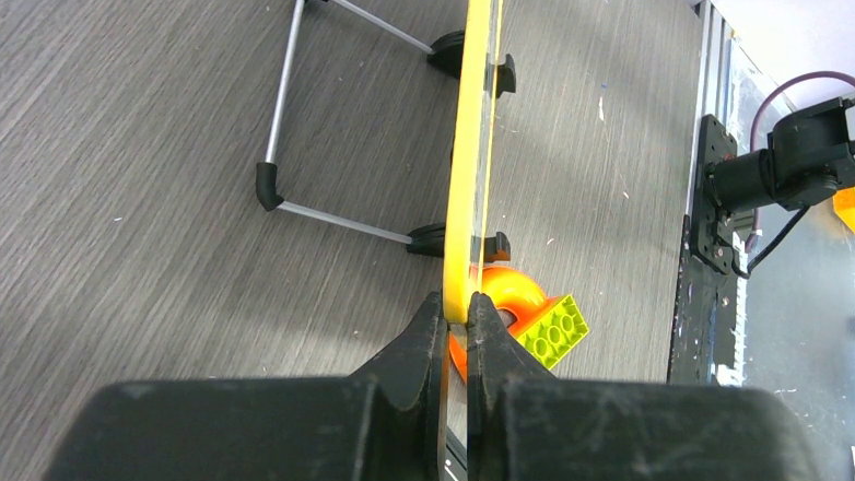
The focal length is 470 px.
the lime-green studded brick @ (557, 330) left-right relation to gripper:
right
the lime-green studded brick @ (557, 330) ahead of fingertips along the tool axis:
8.6 cm
